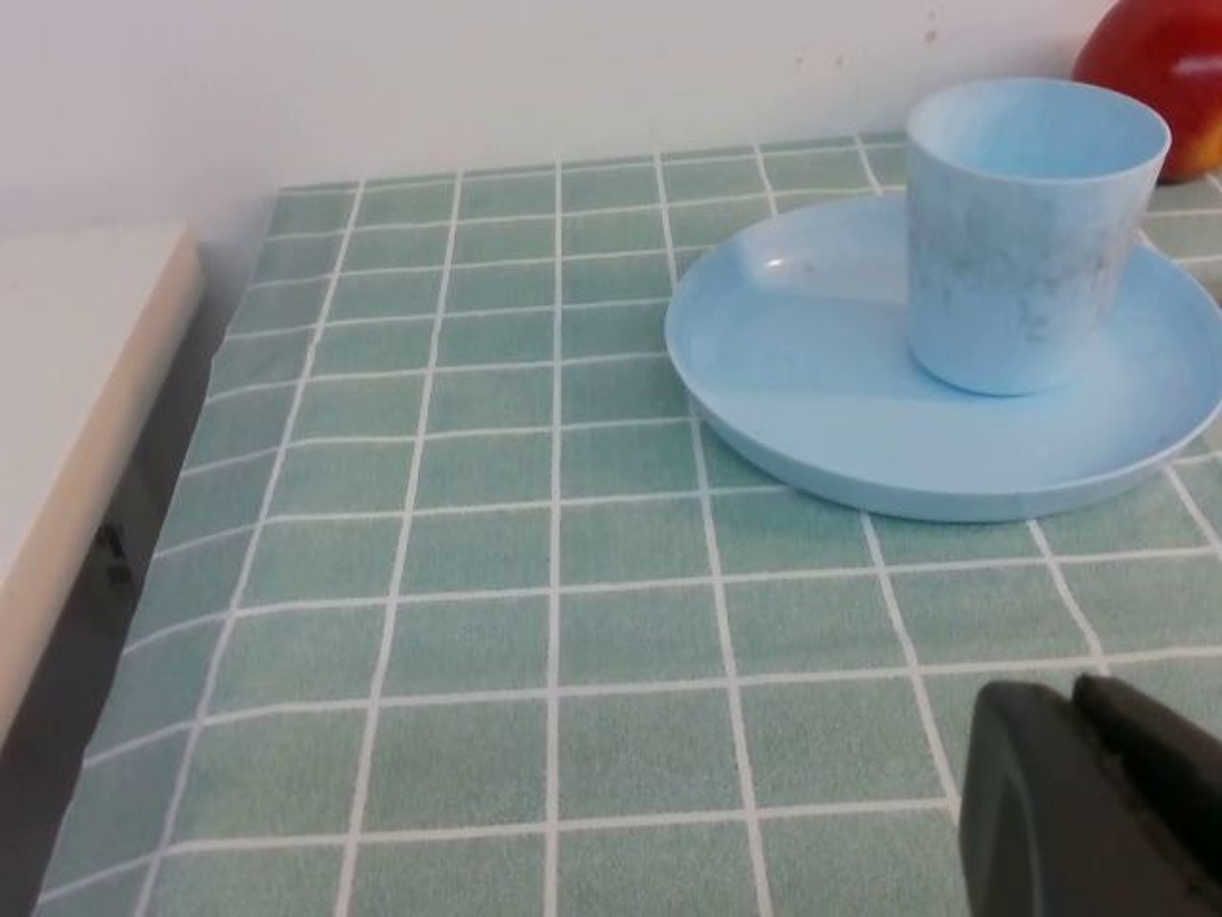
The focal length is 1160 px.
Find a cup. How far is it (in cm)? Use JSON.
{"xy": [1032, 230], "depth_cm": 29.8}
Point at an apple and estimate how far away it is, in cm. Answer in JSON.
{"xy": [1163, 79], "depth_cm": 39.5}
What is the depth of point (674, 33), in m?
0.448
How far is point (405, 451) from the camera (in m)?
0.333
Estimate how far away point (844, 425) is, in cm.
32.6
